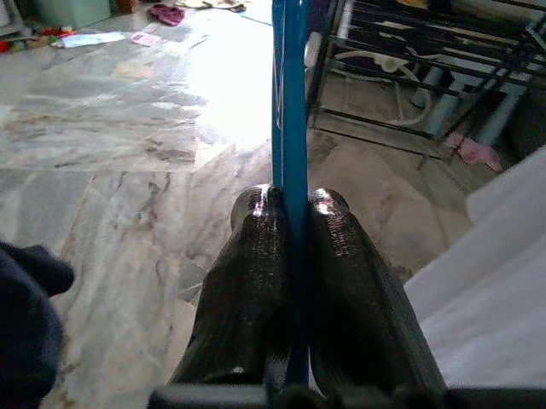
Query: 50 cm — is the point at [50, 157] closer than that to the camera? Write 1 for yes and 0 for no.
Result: 0
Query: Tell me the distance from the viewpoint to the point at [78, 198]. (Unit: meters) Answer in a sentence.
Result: From the viewpoint of this photo, the point at [78, 198] is 1.01 m away.
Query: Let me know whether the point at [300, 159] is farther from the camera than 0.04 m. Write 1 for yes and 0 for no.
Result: 1
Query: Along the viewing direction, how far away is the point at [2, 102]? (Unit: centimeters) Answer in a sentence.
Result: In this image, the depth of the point at [2, 102] is roughly 126 cm.
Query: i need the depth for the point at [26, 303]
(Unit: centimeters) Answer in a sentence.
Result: Along the camera's viewing axis, the point at [26, 303] is 28 cm out.
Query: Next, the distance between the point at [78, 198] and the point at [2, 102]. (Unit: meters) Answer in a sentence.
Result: The vector from the point at [78, 198] to the point at [2, 102] has a length of 0.60 m.
